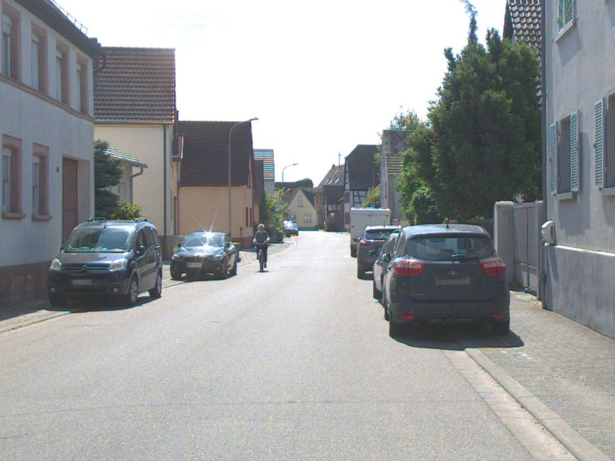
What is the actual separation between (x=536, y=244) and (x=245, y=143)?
165 ft

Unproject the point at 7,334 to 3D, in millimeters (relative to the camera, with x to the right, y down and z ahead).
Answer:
(-4655, 1552, 14828)

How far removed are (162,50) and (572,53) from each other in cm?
3873

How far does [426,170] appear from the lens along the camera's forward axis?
2778 centimetres

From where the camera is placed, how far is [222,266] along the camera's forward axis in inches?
1236

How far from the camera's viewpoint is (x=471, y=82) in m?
26.8

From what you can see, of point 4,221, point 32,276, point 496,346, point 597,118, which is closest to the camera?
point 496,346

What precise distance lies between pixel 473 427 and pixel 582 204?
778 centimetres

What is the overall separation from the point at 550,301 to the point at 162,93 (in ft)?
115

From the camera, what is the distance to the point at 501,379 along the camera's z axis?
978 cm

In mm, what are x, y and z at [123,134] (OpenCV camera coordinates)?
(-9145, -4541, 47191)

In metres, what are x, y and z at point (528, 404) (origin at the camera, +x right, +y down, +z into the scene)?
(2.00, 1.50, 8.34)

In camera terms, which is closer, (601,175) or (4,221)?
(601,175)

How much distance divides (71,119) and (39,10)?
3.67 meters

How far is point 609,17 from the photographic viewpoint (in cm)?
1261

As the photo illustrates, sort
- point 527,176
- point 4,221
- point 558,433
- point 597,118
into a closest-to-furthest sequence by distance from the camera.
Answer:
point 558,433, point 597,118, point 4,221, point 527,176

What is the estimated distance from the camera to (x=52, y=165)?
23.6 meters

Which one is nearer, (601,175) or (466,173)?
(601,175)

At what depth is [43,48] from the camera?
76.5 ft

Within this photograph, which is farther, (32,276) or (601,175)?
(32,276)

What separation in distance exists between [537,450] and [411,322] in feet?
23.2

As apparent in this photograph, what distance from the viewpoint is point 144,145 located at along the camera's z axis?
47.3 metres

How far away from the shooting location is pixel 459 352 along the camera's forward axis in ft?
39.3
